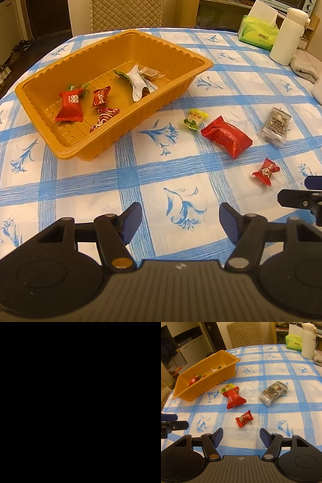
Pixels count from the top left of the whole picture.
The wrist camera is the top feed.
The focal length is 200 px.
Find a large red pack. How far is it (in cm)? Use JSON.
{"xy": [227, 140], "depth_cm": 26.2}
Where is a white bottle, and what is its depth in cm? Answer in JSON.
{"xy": [288, 37], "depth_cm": 42.2}
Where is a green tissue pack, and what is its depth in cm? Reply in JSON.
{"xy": [259, 32], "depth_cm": 49.4}
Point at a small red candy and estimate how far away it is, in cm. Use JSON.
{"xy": [265, 171], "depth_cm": 25.2}
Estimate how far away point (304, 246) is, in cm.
6.1
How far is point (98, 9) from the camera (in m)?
0.796
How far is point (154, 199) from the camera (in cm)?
23.1
